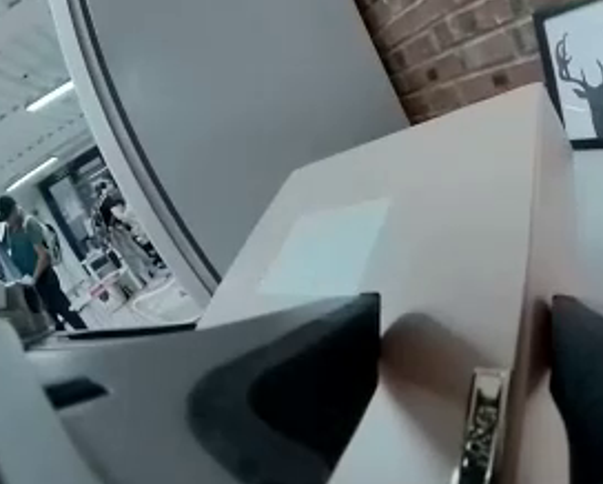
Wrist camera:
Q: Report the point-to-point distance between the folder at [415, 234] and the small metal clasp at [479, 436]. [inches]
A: 3
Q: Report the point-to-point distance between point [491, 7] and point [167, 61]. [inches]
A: 22
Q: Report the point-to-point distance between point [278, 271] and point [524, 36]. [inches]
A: 18
